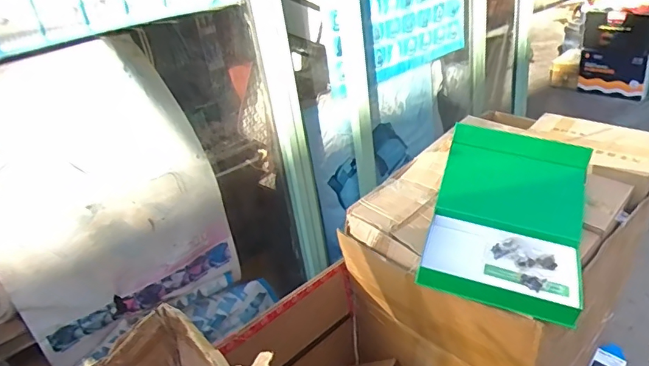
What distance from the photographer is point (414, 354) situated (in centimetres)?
122.7

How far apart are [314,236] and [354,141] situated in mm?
347

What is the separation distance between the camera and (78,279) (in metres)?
1.187

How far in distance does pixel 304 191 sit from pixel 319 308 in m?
0.468

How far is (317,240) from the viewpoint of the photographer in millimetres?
1615

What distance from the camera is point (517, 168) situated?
3.374 ft

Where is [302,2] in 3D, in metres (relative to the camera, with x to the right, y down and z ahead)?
(-0.059, -0.496, 1.311)

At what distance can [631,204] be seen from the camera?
1098 millimetres

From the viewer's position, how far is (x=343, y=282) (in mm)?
1215

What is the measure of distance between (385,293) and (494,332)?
263mm

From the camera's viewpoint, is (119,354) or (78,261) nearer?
(119,354)

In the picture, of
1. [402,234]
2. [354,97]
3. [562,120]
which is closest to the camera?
[402,234]

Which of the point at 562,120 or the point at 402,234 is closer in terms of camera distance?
the point at 402,234

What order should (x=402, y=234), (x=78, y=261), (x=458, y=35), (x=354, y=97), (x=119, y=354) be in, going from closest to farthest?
(x=119, y=354) → (x=402, y=234) → (x=78, y=261) → (x=354, y=97) → (x=458, y=35)

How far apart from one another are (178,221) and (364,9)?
32.73 inches

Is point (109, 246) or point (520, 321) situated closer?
point (520, 321)

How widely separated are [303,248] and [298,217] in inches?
4.20

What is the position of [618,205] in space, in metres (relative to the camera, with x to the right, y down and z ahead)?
(0.652, 0.051, 1.058)

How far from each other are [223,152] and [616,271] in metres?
1.005

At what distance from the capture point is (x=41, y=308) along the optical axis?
1173mm

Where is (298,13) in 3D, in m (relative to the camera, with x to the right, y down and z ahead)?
(-0.074, -0.469, 1.326)

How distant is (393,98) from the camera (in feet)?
5.379

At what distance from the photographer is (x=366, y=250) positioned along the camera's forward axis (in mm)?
1063
